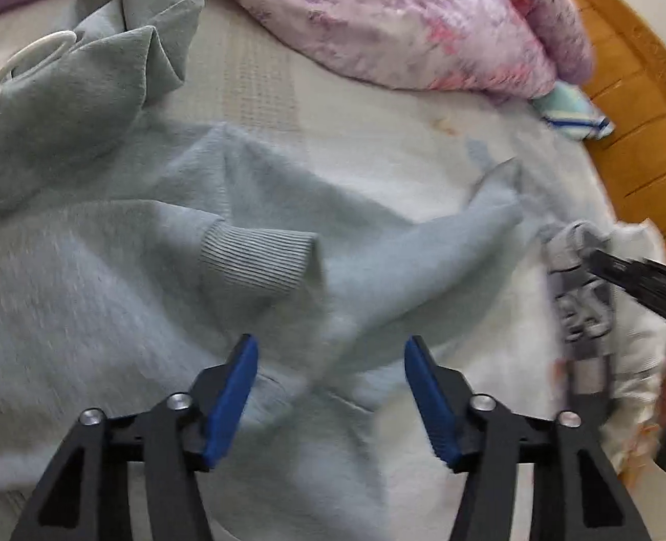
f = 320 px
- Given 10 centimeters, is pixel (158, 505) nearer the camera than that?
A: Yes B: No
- A
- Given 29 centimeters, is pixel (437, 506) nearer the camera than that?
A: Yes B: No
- A
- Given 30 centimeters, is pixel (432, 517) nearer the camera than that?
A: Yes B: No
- A
